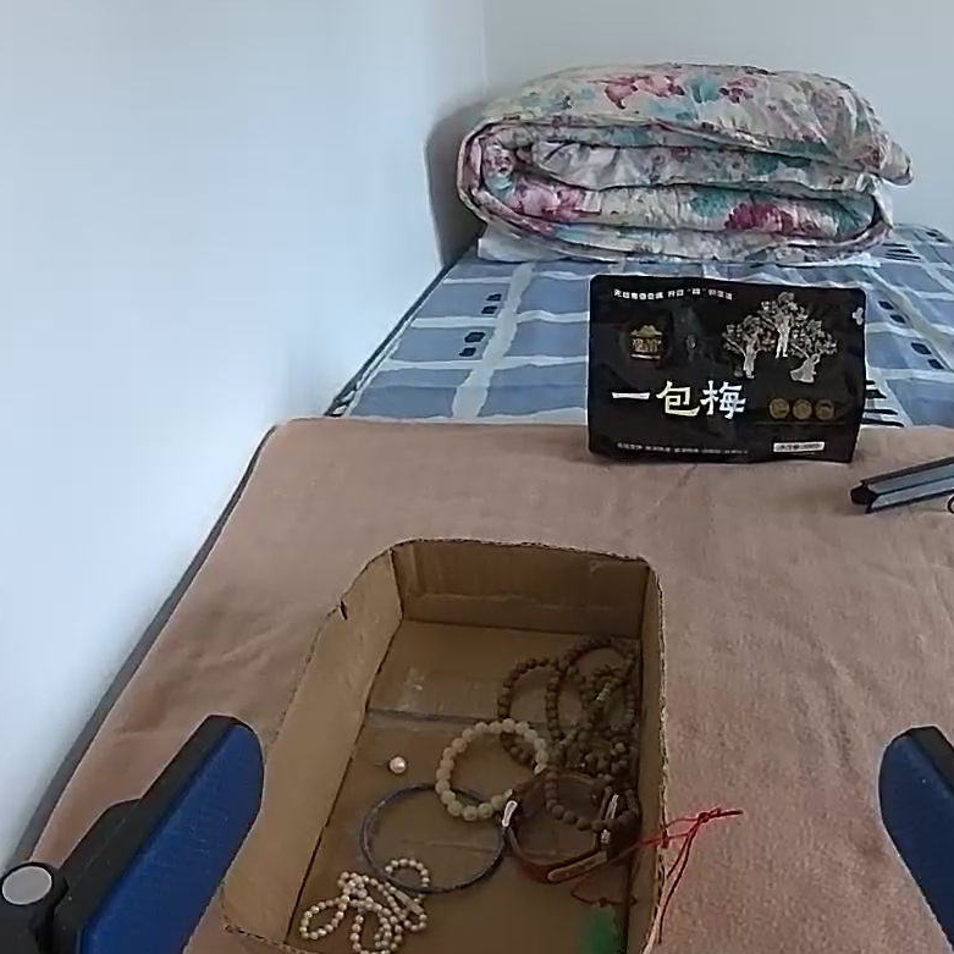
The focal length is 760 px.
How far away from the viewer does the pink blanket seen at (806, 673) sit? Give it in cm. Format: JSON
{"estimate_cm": 43.4}
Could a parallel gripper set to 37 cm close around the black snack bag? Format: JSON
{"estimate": true}
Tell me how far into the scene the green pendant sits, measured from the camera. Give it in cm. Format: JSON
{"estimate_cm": 29.8}
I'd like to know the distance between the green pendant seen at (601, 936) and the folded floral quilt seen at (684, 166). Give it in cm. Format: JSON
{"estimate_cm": 111.9}
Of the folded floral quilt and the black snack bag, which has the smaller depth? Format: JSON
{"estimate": "black snack bag"}
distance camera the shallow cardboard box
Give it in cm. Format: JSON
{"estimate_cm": 42.7}
